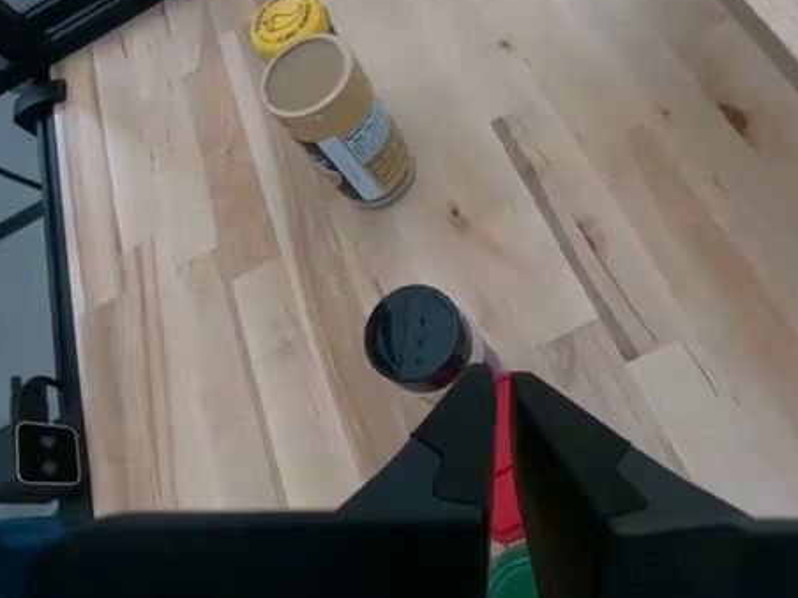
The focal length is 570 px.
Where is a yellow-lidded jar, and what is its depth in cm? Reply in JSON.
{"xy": [292, 18], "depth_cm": 34.3}
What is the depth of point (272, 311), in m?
0.407
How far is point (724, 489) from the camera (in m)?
0.293
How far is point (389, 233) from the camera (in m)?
0.403
